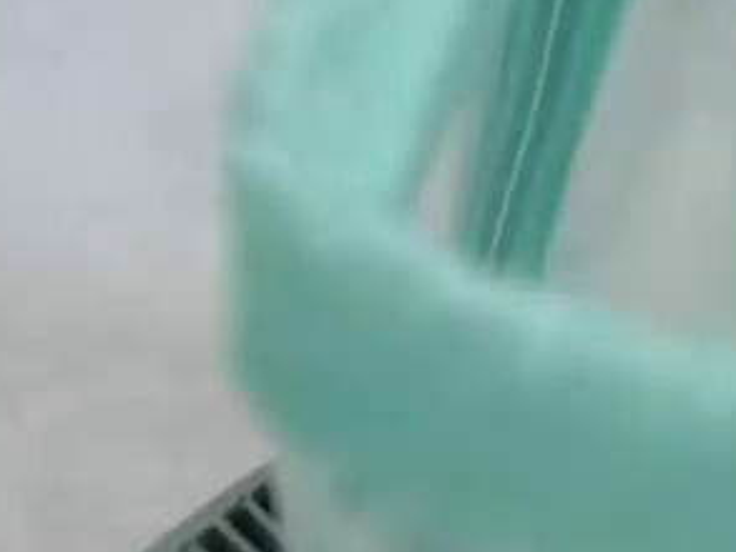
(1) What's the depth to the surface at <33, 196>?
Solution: 31.2 cm.
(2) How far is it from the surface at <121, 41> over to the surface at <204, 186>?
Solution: 6.3 cm.
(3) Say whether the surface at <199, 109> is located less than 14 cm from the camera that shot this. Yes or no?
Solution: No.
